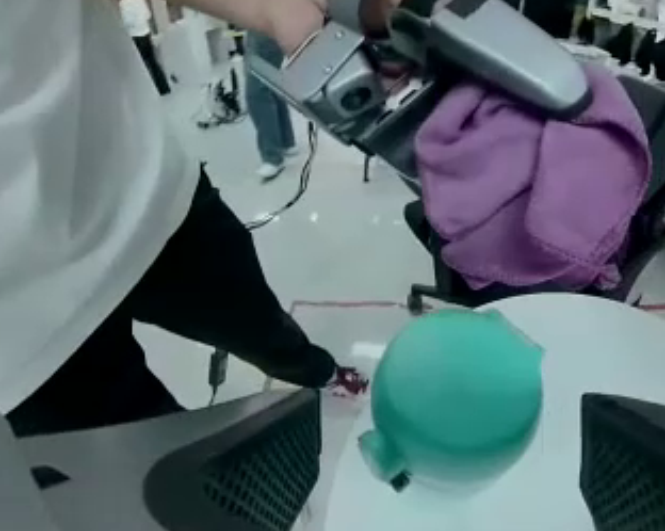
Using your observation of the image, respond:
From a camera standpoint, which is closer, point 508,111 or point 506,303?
point 508,111

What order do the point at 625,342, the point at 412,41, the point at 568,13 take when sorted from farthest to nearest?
the point at 568,13 > the point at 625,342 > the point at 412,41

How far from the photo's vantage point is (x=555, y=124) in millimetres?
106

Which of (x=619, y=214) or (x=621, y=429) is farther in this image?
(x=619, y=214)

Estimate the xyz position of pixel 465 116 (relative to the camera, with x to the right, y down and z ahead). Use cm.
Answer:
(6.0, -7.2, 13.5)

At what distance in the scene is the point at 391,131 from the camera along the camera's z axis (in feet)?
0.61

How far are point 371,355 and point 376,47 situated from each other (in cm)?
110.2

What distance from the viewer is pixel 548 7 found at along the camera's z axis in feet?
4.30

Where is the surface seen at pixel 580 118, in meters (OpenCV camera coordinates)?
(0.101, -0.063, 0.100)

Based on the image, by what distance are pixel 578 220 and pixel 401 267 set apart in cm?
128.7

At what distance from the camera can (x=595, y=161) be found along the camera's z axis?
0.325 feet

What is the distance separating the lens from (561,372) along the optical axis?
29.0cm

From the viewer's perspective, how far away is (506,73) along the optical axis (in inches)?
4.40

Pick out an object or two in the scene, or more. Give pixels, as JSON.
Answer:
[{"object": "drink container", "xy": [450, 391]}]

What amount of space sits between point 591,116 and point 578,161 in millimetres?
21

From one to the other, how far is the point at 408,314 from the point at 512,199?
3.713 feet

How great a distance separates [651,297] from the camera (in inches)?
36.31

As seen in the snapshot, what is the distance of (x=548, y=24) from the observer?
1390 mm
